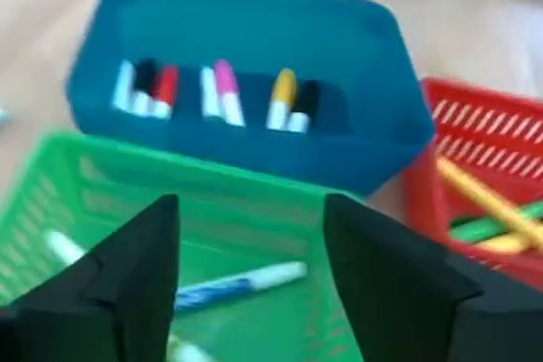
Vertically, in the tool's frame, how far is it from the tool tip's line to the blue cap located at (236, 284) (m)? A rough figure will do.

Down 0.09 meters.

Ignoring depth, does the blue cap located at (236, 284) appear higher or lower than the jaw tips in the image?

Lower.

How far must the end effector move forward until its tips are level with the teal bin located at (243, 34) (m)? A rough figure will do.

0.21 meters.

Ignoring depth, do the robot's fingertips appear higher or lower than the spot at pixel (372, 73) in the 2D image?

Lower.

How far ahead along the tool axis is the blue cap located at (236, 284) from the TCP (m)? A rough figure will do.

0.08 meters.

